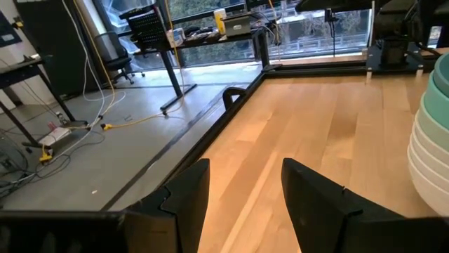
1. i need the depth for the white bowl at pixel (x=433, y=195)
23.9 centimeters
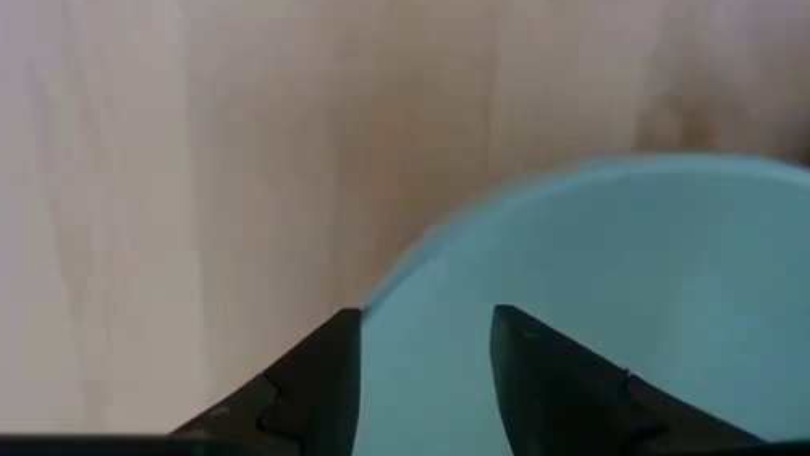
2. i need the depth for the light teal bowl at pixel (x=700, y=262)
13.9 centimeters
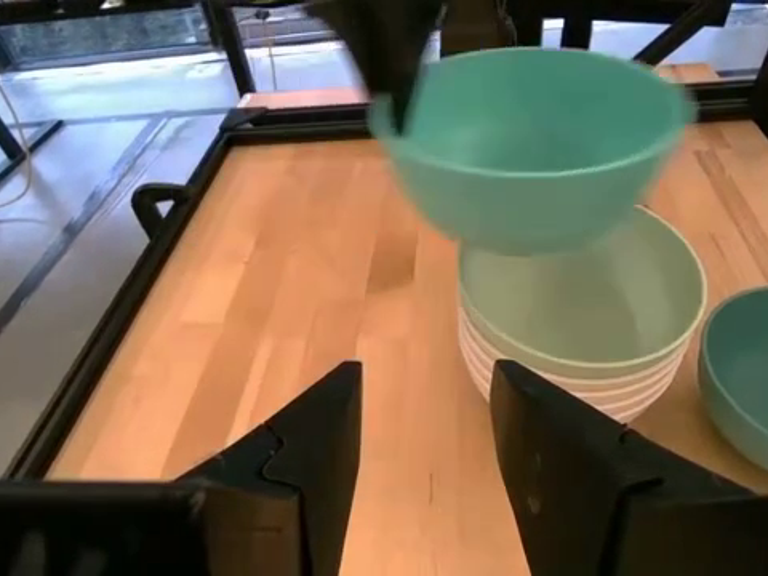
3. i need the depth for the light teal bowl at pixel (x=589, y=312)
39.8 centimeters
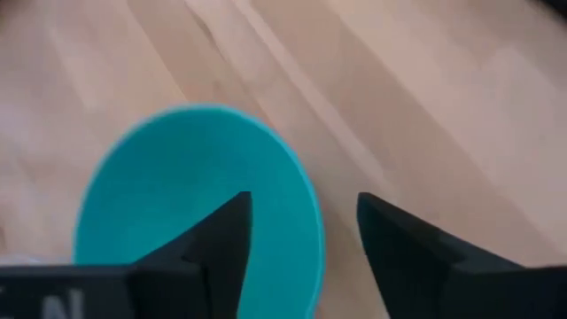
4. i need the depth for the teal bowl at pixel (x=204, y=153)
20.2 centimeters
